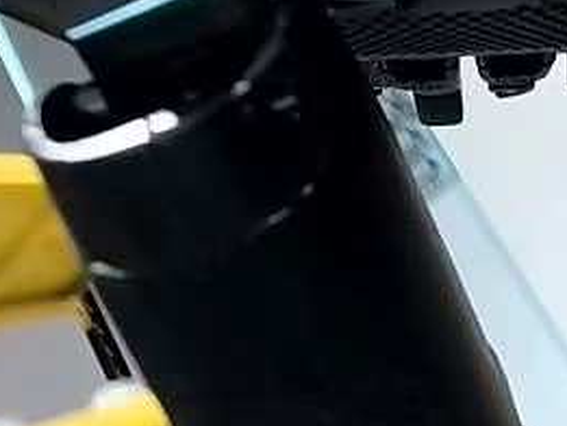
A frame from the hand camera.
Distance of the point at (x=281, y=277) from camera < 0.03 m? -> no
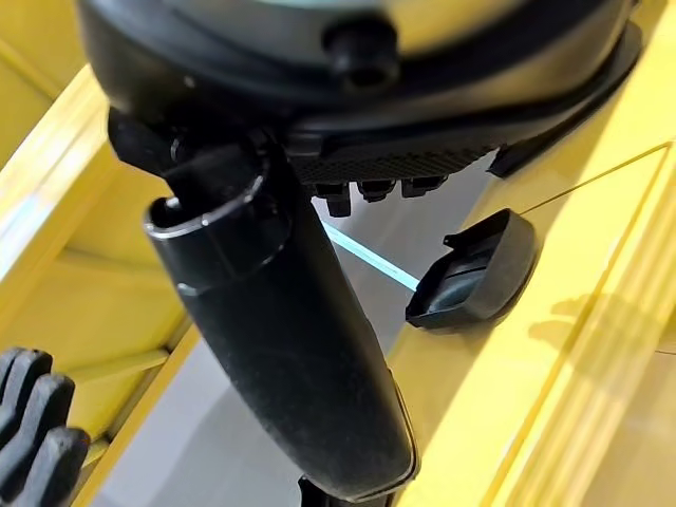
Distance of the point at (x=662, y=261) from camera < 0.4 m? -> yes
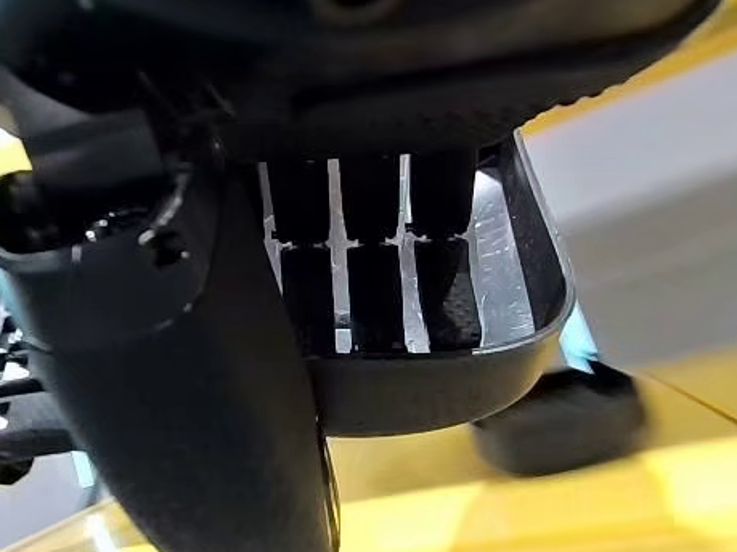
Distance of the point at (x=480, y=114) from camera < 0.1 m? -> yes
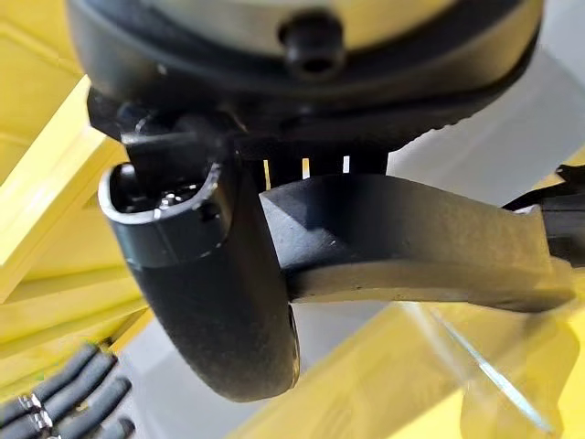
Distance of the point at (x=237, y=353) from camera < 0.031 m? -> no
